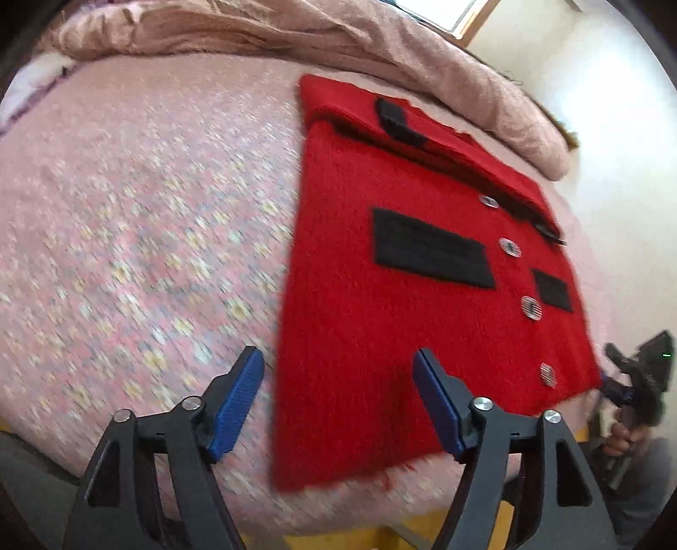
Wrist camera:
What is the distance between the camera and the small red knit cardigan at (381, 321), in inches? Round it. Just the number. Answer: 5
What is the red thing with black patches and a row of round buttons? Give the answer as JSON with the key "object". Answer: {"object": "cardigan"}
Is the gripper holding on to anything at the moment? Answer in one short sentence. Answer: No, its jaws are open and not holding anything.
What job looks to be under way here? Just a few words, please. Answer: Folding clothing on a bed
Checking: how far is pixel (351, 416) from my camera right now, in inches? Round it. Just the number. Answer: 4
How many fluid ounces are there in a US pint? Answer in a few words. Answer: 16 fluid ounces
